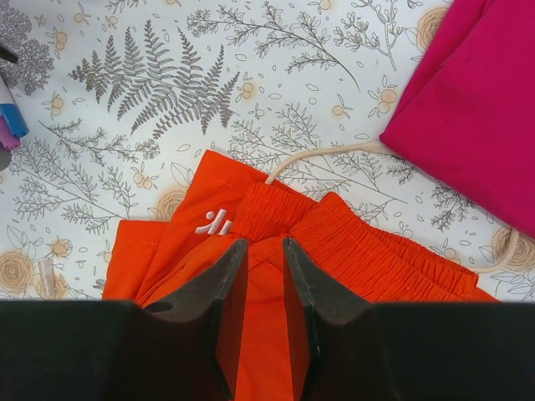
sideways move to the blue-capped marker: Left by 23.0 cm.
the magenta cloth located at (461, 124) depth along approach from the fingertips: 11.8 cm.
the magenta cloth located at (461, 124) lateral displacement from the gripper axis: Right by 14.4 cm.
